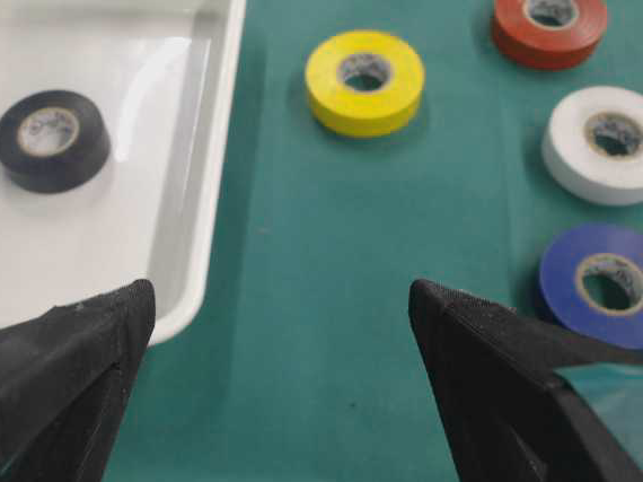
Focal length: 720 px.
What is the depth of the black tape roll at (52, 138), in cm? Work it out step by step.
Physical size ≈ 6.4 cm
Edges: (5, 165), (101, 117)
Size in the image = √((101 - 5)² + (165 - 117)²) = 107 px
Depth = focal length × physical size / size in the image = 720 × 6.4 / 107 = 43.1 cm
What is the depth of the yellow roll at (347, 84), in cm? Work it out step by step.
Physical size ≈ 7.3 cm
Edges: (307, 84), (423, 84)
Size in the image = 423 - 307 = 116 px
Depth = focal length × physical size / size in the image = 720 × 7.3 / 116 = 45.3 cm
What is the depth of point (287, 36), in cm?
50.1
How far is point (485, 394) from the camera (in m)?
0.121
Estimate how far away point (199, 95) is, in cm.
47.4
